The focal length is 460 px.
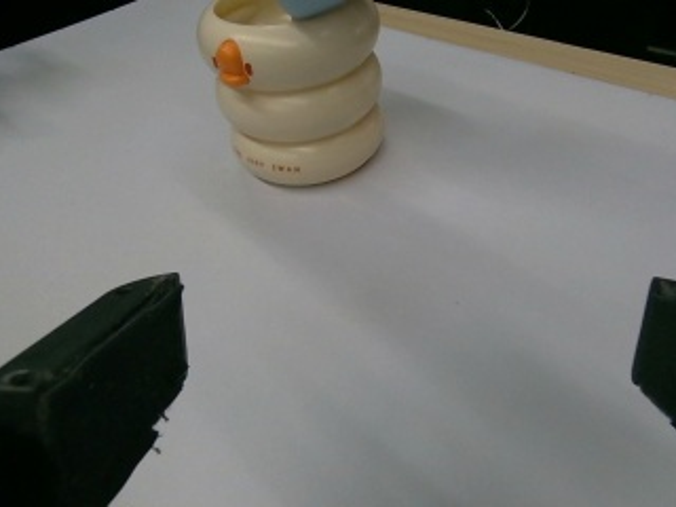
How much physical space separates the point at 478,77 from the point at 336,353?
0.27m

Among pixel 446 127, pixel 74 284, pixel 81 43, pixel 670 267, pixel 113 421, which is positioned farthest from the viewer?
pixel 81 43

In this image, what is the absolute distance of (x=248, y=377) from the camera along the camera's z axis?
0.21 m

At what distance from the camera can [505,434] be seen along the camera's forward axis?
0.581 feet

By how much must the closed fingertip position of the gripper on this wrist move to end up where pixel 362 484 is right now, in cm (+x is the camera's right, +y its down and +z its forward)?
(-0.6, 8.1, 6.0)

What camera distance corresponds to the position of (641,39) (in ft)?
4.04

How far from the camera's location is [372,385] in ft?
0.65

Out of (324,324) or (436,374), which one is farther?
(324,324)

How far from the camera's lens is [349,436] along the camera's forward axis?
18.5 cm

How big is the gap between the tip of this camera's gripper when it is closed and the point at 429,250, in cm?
14.1

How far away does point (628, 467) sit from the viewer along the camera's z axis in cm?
16.2

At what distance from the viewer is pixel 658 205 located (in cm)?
24.9

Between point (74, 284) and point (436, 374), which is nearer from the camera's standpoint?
point (436, 374)

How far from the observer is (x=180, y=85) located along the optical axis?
1.389ft

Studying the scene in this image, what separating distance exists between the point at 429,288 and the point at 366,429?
0.08 m

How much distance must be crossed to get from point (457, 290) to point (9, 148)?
373 millimetres

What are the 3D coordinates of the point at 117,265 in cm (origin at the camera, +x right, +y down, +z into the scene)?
(-12.7, 0.7, 27.2)

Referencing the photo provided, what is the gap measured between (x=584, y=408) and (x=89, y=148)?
1.233ft

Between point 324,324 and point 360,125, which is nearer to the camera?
point 324,324

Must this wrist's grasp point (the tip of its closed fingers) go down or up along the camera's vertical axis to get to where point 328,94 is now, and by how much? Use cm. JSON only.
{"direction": "up", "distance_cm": 9.4}

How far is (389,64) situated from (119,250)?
272 mm

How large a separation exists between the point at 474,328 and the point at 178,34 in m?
0.47

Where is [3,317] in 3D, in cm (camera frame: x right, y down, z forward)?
(-18.0, 3.5, 25.6)

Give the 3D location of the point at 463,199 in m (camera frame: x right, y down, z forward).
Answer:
(0.076, -0.032, 0.273)

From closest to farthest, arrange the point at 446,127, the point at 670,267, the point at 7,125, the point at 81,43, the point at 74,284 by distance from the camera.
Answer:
1. the point at 670,267
2. the point at 74,284
3. the point at 446,127
4. the point at 7,125
5. the point at 81,43

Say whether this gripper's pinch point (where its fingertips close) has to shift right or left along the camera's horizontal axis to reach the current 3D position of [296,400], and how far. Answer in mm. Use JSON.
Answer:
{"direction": "left", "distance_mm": 32}

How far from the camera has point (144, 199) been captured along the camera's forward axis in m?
0.31
